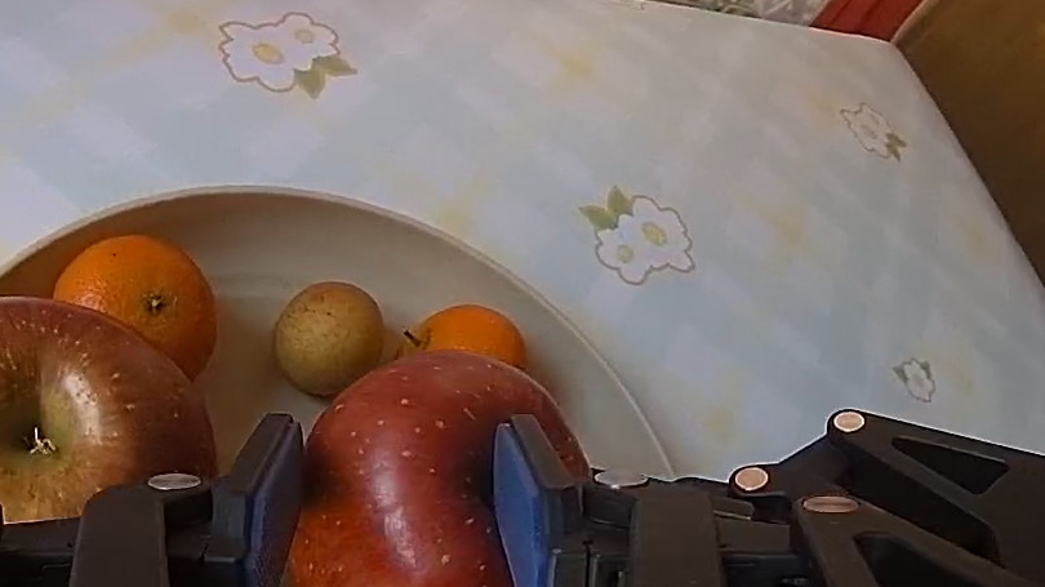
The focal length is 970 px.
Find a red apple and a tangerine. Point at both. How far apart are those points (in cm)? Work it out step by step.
Red apple: at (39, 407), depth ≈ 15.4 cm
Tangerine: at (146, 284), depth ≈ 20.2 cm
Offset across the image ≈ 1.9 cm
Depth offset = 20.2 - 15.4 = 4.8 cm
Straight-line distance = √(offset across the image² + depth offset²) = √(1.9² + 4.8²) = 5.2 cm
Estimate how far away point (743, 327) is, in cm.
32.3
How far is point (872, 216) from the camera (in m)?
0.399
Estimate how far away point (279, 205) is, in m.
0.240
